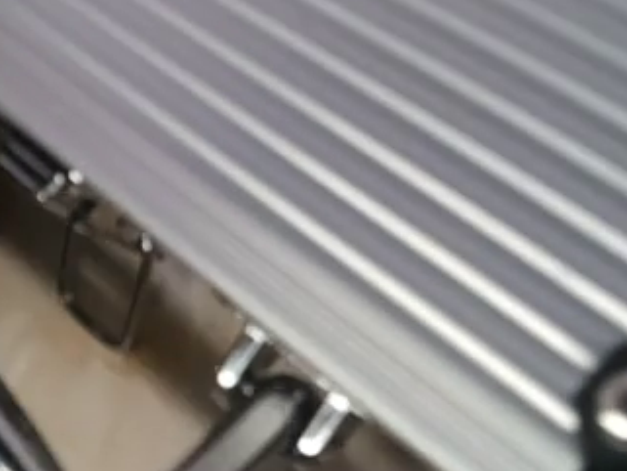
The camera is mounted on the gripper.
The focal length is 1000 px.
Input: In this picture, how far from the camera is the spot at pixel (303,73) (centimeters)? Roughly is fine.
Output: 9 cm.
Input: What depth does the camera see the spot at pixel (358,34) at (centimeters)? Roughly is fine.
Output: 9 cm.
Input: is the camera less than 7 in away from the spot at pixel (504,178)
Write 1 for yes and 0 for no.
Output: 1
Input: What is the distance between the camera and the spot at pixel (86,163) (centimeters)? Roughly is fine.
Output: 10 cm.
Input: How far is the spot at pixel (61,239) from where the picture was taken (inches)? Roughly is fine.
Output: 7 in.
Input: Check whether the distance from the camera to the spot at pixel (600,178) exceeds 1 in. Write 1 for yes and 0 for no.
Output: 1
